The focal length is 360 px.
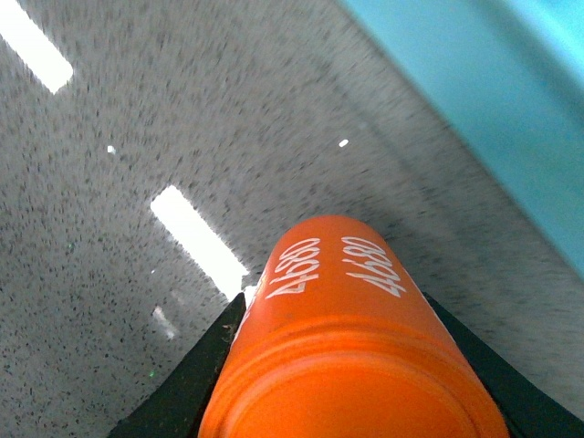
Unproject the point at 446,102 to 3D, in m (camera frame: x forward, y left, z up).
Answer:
(0.170, -0.073, 0.057)

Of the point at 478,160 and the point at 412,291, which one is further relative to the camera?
the point at 478,160

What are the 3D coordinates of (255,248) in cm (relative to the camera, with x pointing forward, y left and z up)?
(20.1, 2.0, -1.4)

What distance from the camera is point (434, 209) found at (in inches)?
7.72

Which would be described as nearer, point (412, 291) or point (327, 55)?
point (412, 291)

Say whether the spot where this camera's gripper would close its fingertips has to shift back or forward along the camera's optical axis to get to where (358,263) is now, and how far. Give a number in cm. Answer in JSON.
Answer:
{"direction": "back", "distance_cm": 1.7}

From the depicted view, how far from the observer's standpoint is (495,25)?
0.348 feet

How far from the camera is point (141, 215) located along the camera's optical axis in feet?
0.67

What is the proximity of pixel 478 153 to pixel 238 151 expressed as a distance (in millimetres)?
125

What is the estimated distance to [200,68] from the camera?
20.1cm

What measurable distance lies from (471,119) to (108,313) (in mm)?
213

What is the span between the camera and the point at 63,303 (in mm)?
205

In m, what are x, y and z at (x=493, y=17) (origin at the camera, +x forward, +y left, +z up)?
(0.105, -0.059, 0.060)

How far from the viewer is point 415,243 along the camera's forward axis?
19.7cm

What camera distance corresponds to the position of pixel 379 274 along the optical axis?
8.0cm

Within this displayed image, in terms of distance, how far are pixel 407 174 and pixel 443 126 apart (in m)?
0.03

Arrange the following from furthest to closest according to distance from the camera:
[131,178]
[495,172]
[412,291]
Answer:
[131,178]
[495,172]
[412,291]

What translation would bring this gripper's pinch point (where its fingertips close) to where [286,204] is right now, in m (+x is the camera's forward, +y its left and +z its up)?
(0.100, 0.011, 0.033)

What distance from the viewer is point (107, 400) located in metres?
0.20

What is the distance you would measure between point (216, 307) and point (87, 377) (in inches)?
3.38

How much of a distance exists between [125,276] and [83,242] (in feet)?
0.10

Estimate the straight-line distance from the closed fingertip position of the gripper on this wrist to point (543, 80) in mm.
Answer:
93

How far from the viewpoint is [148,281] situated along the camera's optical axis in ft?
0.67

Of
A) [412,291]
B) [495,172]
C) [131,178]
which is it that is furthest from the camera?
[131,178]

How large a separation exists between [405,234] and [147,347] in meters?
0.16

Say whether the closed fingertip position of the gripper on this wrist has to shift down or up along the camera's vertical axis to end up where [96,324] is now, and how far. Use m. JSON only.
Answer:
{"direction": "down", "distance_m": 0.035}

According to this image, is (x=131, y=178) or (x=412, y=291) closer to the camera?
(x=412, y=291)
